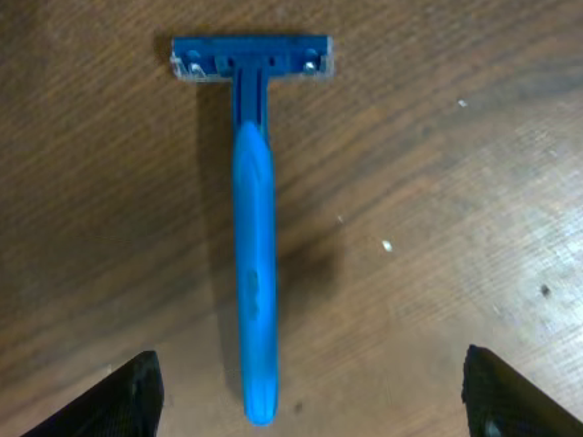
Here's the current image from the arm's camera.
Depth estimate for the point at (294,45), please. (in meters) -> Around 0.118 m.
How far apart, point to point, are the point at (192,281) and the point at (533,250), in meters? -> Around 0.106 m.
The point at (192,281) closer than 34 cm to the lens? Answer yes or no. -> Yes.
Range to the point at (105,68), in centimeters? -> Around 12.7 cm.
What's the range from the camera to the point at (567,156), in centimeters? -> Around 12.4 cm.
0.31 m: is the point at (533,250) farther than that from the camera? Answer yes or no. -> No.
